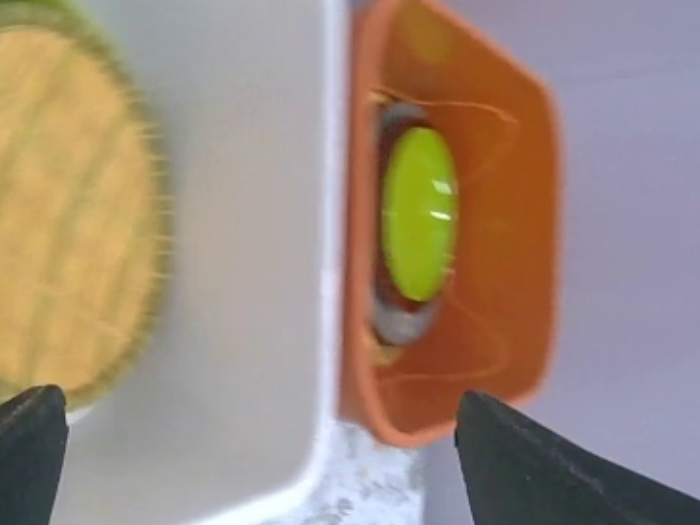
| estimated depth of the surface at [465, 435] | 145 mm |
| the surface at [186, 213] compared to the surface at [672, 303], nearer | The surface at [186, 213] |
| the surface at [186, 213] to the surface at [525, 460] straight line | 327 mm |
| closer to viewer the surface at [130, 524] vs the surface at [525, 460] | The surface at [525, 460] |
